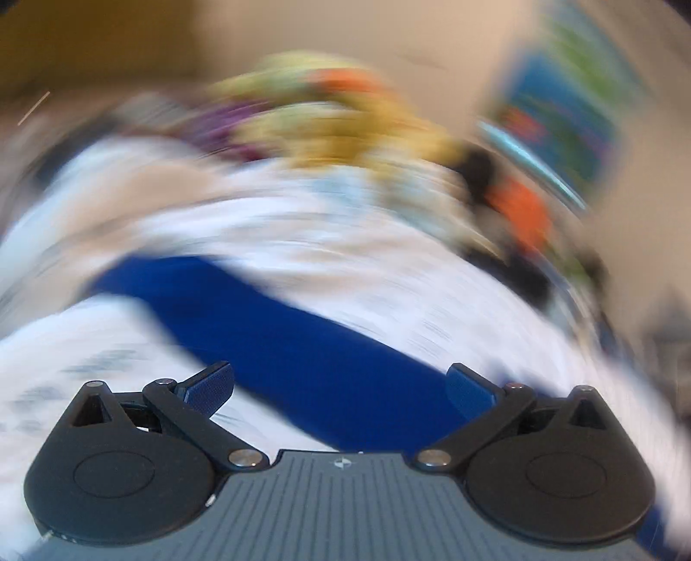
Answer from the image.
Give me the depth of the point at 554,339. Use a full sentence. Along the camera's viewing axis, the point at 554,339 is 51.3 centimeters out.
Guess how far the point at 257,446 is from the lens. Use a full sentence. The point at 257,446 sits 15.6 centimeters from the camera.
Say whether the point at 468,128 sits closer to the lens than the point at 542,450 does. No
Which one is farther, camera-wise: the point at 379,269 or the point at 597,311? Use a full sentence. Given the point at 379,269 and the point at 597,311, the farther one from the lens is the point at 597,311.
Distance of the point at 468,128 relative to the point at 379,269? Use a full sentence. From the point at 379,269 to the point at 468,128 it is 190.8 centimeters.
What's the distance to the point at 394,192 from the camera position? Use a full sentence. The camera depth at the point at 394,192 is 66.8 centimeters.
